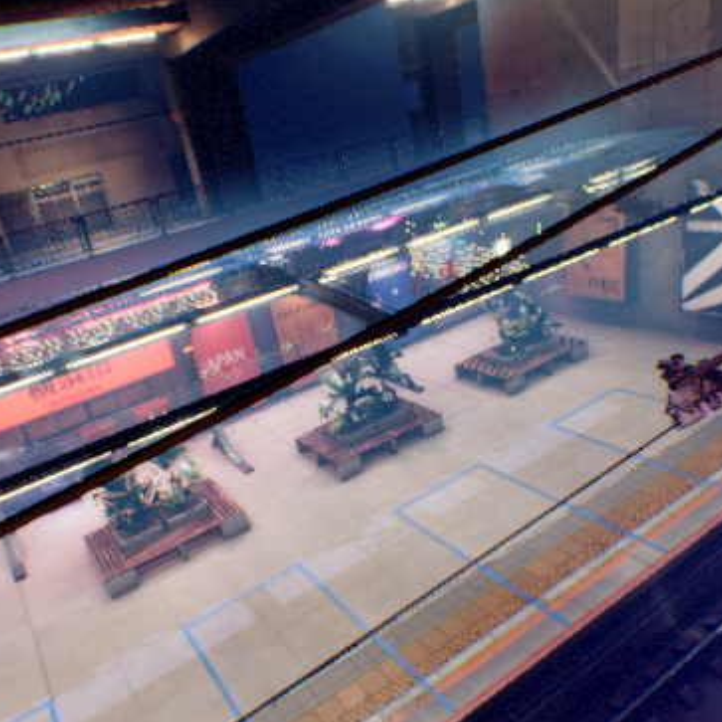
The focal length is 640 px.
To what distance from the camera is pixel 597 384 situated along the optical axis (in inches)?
846

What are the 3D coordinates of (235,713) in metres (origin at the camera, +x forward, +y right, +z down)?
(11.38, -2.37, 6.66)

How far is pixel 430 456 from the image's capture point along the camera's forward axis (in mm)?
18987

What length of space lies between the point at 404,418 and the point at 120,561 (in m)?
9.43

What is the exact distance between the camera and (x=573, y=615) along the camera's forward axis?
40.9ft

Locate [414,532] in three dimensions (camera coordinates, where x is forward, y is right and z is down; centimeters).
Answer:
(1570, 130, 432)

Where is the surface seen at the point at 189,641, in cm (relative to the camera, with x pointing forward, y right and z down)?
(1331, -377, 619)

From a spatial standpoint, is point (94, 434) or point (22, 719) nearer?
point (22, 719)

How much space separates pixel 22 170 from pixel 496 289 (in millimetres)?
35017

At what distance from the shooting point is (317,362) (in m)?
1.98

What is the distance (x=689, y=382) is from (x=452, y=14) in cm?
3218

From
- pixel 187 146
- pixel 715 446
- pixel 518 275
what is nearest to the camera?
pixel 518 275

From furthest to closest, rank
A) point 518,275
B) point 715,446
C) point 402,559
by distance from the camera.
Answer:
point 715,446 → point 402,559 → point 518,275

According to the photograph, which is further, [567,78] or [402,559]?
[567,78]

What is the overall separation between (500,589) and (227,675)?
5935 mm

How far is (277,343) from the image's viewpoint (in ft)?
79.4

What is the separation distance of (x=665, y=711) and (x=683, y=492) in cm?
551

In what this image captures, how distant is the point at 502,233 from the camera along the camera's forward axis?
27596mm

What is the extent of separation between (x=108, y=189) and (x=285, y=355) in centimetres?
2184

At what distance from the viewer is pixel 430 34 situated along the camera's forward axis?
1429 inches

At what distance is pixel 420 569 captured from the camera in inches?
565

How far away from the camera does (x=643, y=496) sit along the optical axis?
15635 millimetres

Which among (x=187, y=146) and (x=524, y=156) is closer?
(x=524, y=156)
